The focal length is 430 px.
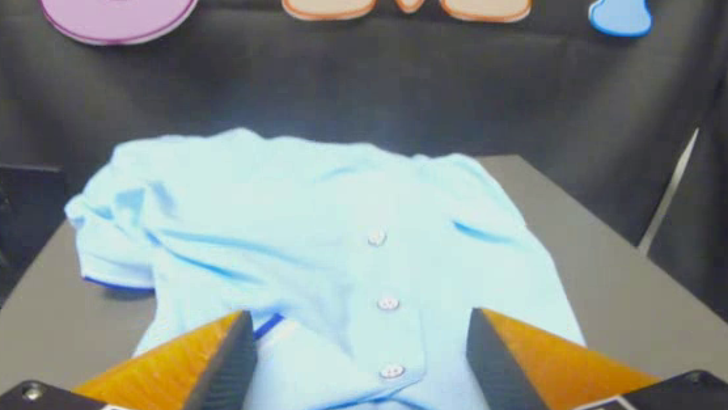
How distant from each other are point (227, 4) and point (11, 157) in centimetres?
44.6

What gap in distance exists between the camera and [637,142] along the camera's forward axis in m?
0.697

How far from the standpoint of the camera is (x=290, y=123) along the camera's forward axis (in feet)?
1.805

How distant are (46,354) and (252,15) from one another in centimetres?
45.6

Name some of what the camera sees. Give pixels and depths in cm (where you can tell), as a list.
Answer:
- light blue polo shirt [318, 236]
- grey table [633, 275]: 22.9 cm

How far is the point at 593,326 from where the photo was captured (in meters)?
0.198

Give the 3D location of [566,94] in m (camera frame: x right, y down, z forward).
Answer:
(0.316, -0.187, 0.594)

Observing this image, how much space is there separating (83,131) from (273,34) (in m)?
0.322

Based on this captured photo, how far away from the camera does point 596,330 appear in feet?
0.641

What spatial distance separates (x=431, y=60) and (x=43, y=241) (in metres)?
0.513

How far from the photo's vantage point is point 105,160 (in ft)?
1.784

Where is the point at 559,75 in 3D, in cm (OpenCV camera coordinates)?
(29.6, -21.5, 57.0)

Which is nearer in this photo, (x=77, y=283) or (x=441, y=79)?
(x=77, y=283)

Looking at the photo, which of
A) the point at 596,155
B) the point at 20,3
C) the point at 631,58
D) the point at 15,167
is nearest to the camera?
the point at 15,167

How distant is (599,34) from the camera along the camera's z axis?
542 millimetres

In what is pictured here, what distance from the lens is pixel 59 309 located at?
184 mm

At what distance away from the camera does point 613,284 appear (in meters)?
0.224

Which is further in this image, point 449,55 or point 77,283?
point 449,55
